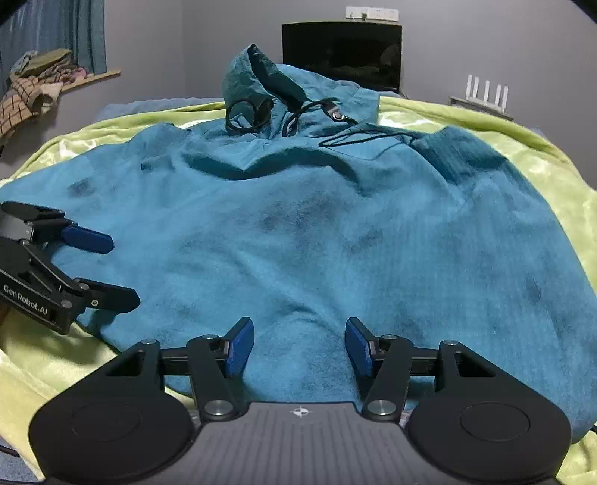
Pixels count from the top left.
Which is closer to the camera if you compare the spot at [468, 95] and the spot at [164, 118]? -> The spot at [164, 118] is the nearer one.
How far apart, point to point, are the spot at [266, 122] and the spot at [468, 95]? -> Somewhere around 163.3 cm.
Taking the spot at [97, 319] as the closer one, how much farther is the spot at [486, 92]? -> By about 104.4 cm.
Which is closer to where the photo was taken from, the spot at [266, 122] or the spot at [525, 324]? -> The spot at [525, 324] is nearer the lens.
